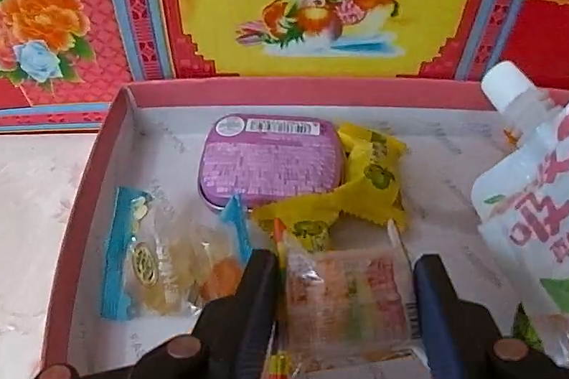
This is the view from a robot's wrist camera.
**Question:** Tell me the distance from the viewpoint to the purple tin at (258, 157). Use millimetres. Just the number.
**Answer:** 175

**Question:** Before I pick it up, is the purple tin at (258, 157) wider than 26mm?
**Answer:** Yes

